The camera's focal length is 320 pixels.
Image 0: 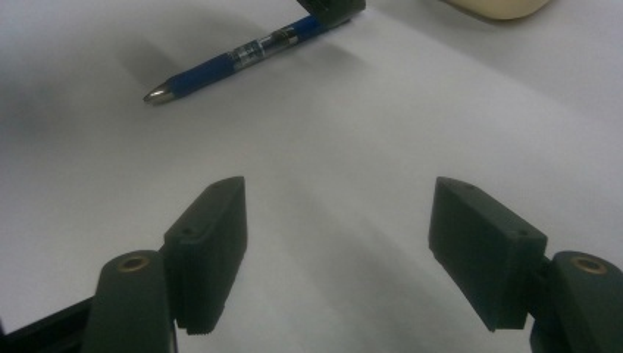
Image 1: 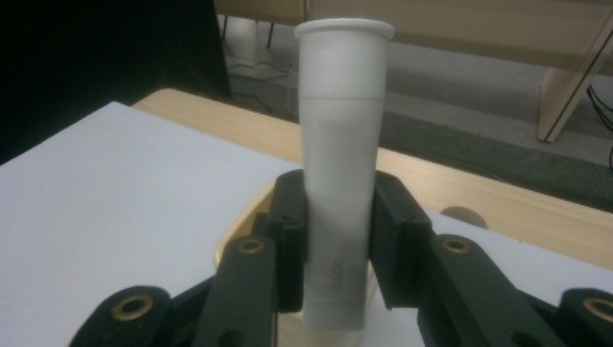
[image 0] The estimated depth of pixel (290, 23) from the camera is 22 cm.
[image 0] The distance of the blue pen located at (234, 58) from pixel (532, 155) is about 17 cm.
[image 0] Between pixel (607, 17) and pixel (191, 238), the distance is 26 cm.
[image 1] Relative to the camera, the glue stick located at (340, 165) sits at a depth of 8 cm.
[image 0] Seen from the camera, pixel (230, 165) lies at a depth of 16 cm.
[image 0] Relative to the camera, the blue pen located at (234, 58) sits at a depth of 19 cm.
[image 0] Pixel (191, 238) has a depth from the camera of 6 cm.
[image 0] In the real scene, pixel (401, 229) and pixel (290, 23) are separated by 16 cm, point to point.
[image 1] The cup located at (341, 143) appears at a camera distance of 8 cm.
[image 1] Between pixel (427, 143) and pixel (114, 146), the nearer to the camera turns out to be pixel (114, 146).
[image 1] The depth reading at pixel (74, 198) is 36 cm.
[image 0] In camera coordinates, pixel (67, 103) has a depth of 20 cm.
